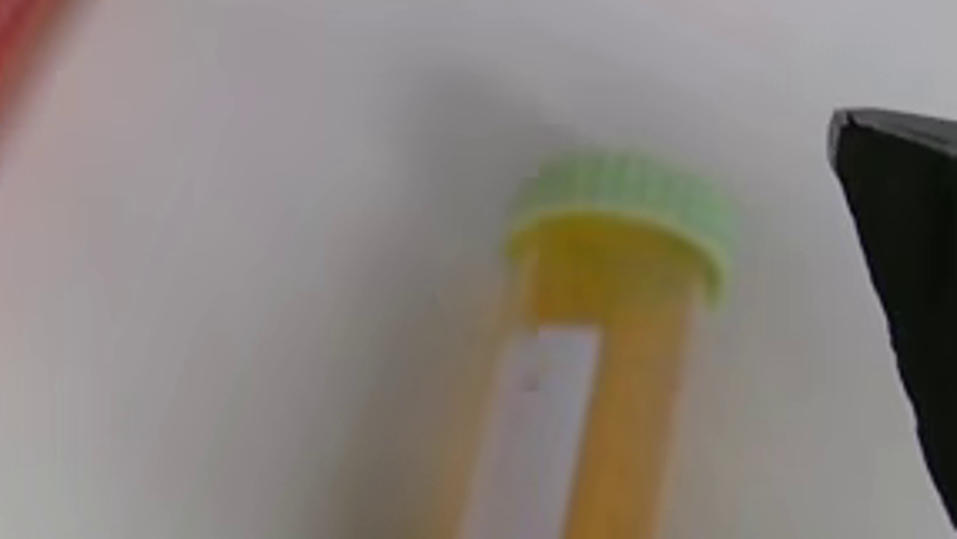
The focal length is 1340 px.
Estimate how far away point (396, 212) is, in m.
0.229
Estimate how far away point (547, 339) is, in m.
0.188
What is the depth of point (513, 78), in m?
0.246
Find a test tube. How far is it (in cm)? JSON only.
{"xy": [617, 239], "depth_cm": 19.9}
